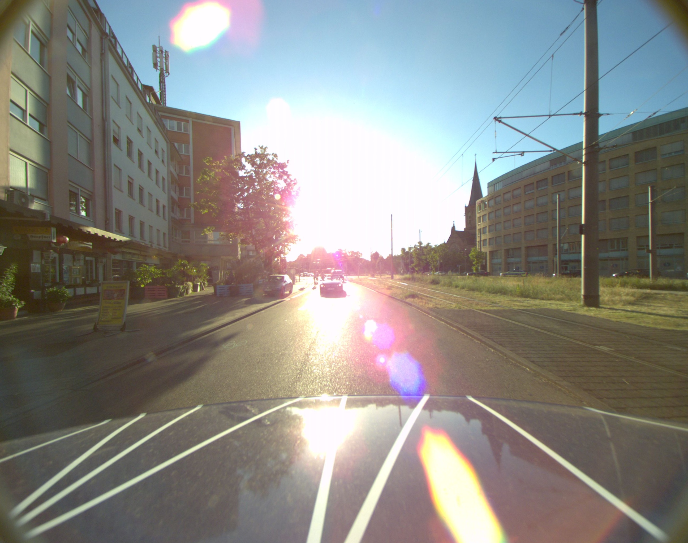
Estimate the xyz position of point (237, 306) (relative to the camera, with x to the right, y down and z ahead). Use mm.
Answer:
(-5655, 1661, 12630)

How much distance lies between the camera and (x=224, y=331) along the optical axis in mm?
7379

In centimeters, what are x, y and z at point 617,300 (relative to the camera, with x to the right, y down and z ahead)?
(1293, 125, 1146)

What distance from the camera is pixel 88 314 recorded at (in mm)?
10319

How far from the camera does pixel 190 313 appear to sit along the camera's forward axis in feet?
35.5

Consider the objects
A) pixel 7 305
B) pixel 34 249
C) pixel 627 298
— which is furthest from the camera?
pixel 627 298

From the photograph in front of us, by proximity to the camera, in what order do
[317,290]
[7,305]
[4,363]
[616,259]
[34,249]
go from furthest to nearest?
1. [616,259]
2. [317,290]
3. [34,249]
4. [7,305]
5. [4,363]

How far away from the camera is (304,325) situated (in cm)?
792

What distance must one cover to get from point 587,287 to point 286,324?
10.8 m

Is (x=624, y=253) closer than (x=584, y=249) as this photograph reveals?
No

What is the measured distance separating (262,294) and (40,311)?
9.30m

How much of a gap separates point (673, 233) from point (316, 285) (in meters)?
55.5

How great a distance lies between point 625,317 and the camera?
7.64 m

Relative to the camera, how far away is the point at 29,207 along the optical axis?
347 inches

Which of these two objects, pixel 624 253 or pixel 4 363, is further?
pixel 624 253

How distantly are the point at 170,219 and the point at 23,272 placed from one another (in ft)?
64.7

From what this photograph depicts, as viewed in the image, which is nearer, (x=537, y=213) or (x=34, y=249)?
(x=34, y=249)

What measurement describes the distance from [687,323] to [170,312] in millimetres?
18139

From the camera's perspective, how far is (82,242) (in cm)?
1272

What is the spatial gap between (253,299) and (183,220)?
23554 mm

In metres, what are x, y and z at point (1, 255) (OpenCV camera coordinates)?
(-11.65, -0.63, 8.18)

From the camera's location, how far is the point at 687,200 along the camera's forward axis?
36.4m

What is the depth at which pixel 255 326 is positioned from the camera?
26.3ft
